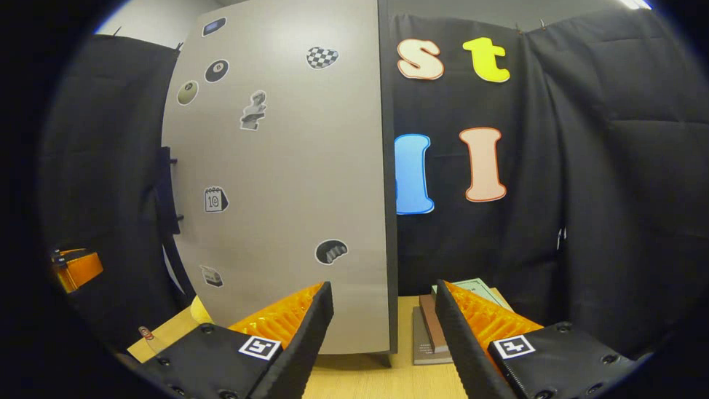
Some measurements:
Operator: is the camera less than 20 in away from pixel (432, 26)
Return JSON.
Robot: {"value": false}
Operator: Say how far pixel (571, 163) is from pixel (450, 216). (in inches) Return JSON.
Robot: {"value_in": 19.5}
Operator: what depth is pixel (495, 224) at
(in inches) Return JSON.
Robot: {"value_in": 27.2}
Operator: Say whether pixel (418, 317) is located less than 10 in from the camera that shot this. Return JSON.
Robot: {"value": false}
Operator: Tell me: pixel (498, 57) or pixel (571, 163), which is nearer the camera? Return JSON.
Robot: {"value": "pixel (571, 163)"}
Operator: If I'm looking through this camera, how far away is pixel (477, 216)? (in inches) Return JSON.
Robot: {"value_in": 27.4}
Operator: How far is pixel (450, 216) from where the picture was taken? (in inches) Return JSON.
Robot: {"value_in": 27.7}
